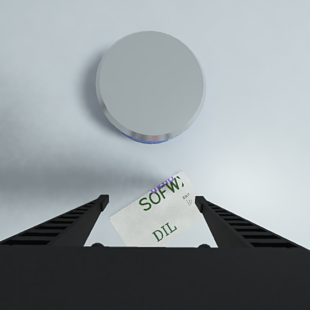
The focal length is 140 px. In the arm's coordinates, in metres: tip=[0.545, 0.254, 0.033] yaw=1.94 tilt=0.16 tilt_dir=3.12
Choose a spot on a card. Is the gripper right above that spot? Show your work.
Card: pixel (159, 214)
Where the gripper would land: (150, 192)
Error right in the image ≈ 0.009 m
Error up in the image ≈ -0.023 m
Image right, in the arm's axes = (cos(yaw), sin(yaw)) = (cos(1.94), sin(1.94)) = (-0.361, 0.933)
Image up, in the arm's axes = (-sin(yaw), cos(yaw)) = (-0.933, -0.361)
Move = error right × image right + error up × image up = 0.009 × (-0.361, 0.933) + (-0.023) × (-0.933, -0.361) = (0.018, 0.017) m
New position = tip + move = (0.545, 0.254) + (0.018, 0.017) = (0.563, 0.271) m
Distance to move = √(0.018² + 0.017²) = 0.025 m
Lined up (within 0.02 m)? 0.025 ≥ 0.02, so no
